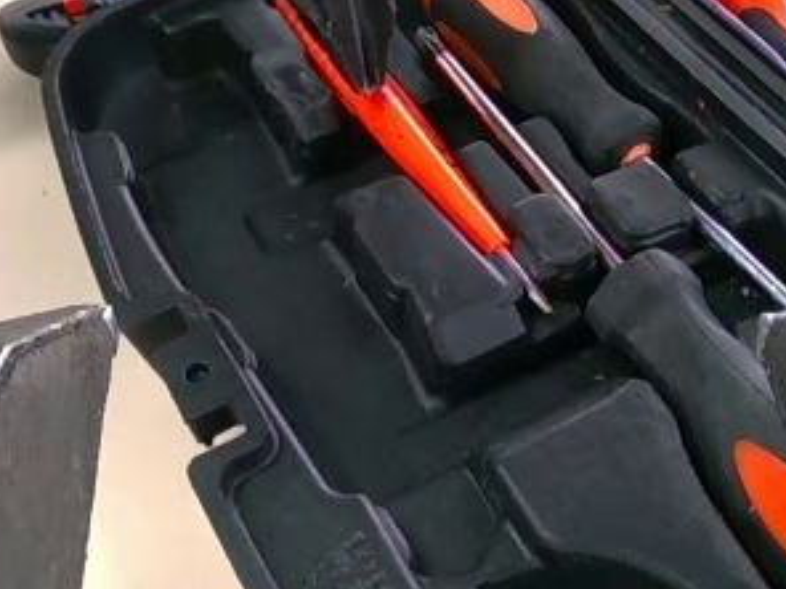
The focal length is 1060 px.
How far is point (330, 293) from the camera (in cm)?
22.6
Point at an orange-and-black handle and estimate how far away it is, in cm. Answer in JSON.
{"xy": [497, 25], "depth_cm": 24.6}
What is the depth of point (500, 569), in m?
0.177
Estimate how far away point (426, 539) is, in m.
0.187
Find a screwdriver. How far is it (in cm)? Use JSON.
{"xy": [386, 110], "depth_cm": 23.7}
